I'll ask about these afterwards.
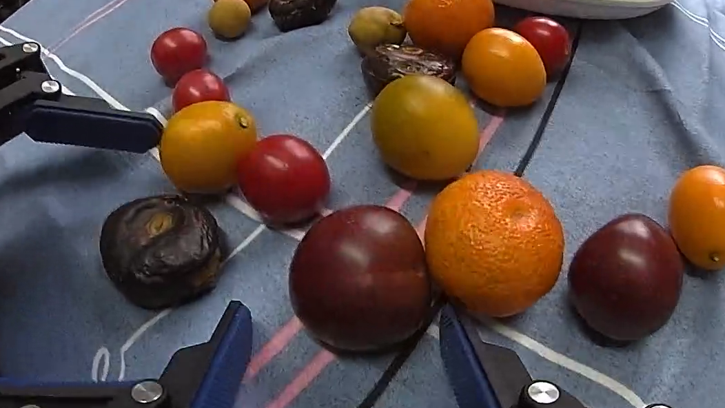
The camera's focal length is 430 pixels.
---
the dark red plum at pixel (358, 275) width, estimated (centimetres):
4
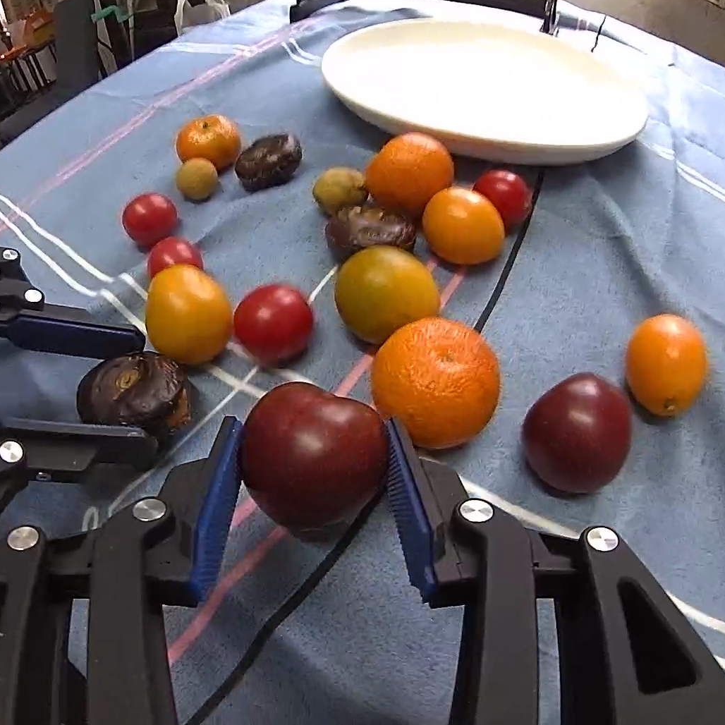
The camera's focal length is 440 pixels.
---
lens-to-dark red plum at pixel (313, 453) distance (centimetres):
10
